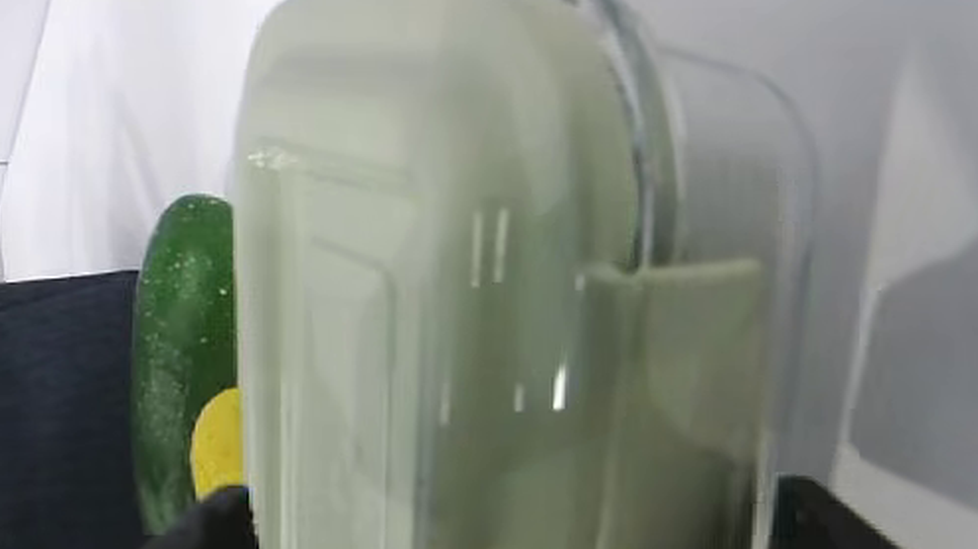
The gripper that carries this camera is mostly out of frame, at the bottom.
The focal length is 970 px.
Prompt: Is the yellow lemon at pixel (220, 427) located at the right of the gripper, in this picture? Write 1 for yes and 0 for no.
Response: 0

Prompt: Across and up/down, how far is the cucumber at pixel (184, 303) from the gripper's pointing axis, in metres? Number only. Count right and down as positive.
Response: [-0.100, 0.045]

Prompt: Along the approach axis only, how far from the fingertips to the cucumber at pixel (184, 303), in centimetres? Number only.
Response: 19.2

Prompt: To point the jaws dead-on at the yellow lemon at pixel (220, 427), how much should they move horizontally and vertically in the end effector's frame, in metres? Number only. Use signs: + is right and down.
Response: [-0.077, 0.060]

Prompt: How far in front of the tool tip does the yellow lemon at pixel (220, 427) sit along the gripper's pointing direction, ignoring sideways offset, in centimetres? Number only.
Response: 13.8

